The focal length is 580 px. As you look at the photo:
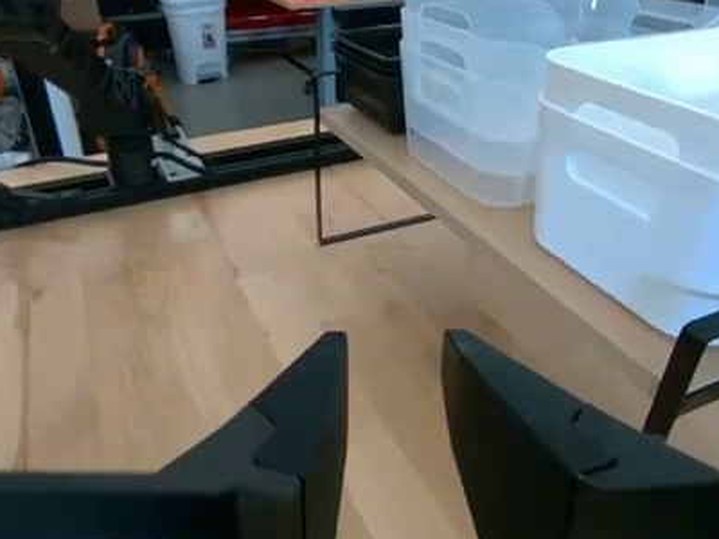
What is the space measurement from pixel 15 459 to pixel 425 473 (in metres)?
0.273

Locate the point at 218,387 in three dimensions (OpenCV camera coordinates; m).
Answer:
(-0.107, 0.089, 0.439)

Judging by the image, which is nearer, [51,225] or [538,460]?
[538,460]

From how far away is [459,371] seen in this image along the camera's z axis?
9.4 centimetres

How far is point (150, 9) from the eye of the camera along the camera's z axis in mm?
3600

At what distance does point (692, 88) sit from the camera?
1.126 ft

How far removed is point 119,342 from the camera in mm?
479

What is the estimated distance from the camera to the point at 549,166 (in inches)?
11.73

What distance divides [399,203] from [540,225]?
0.377 metres

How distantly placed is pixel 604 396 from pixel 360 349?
0.187 m

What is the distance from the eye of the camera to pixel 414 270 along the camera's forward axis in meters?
0.572

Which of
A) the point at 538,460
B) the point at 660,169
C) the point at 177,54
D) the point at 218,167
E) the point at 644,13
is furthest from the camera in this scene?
the point at 177,54

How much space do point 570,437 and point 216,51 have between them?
153.82 inches

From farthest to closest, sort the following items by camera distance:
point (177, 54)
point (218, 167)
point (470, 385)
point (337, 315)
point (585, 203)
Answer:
point (177, 54)
point (218, 167)
point (337, 315)
point (585, 203)
point (470, 385)

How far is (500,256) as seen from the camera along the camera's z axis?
32.6 cm

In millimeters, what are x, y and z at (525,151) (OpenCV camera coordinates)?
(95, -68, 336)

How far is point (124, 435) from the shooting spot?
40.0 centimetres

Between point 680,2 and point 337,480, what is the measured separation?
0.446 m

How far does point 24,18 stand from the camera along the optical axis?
1.214 ft

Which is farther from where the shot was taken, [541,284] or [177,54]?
[177,54]

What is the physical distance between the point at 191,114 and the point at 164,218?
2.849m

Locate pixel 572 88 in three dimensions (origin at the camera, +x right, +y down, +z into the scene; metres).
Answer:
(0.098, -0.084, 0.269)
